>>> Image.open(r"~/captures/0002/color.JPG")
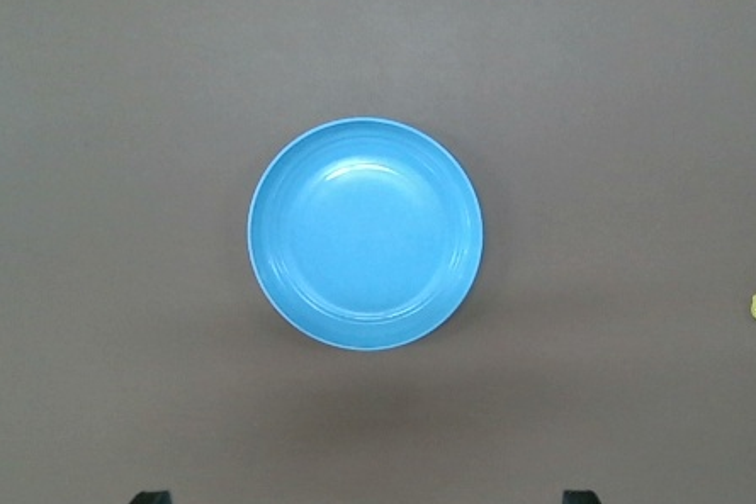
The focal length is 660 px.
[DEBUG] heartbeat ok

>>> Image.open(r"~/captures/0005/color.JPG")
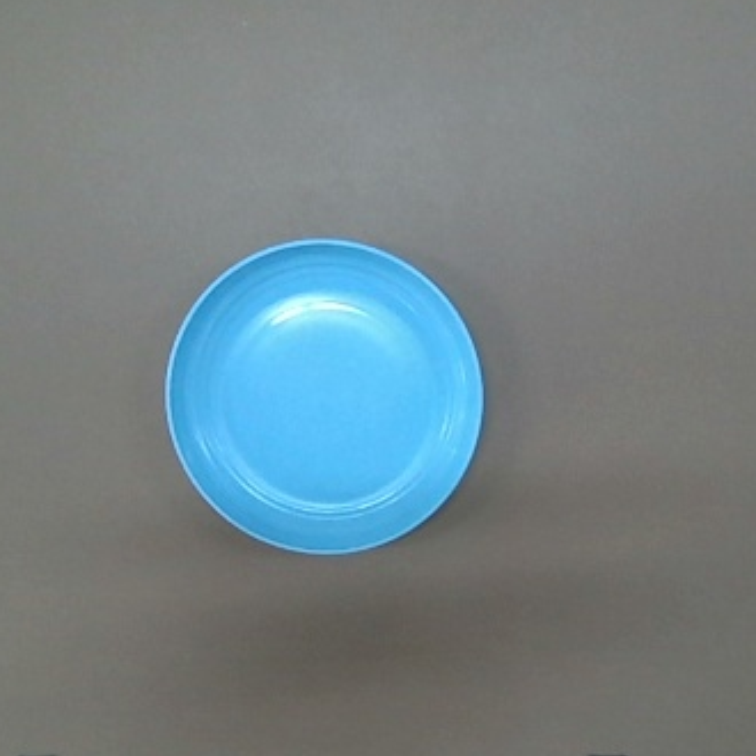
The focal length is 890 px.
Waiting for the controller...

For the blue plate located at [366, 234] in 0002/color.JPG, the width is 19.8 centimeters.
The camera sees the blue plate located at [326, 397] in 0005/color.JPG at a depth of 57.1 centimeters.
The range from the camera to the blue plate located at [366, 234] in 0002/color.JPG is 57.2 centimeters.
